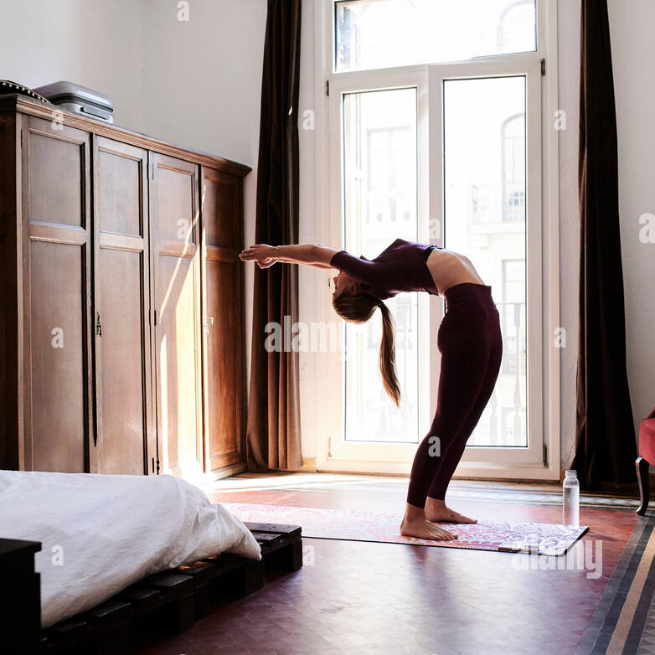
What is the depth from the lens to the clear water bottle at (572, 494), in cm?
427.3
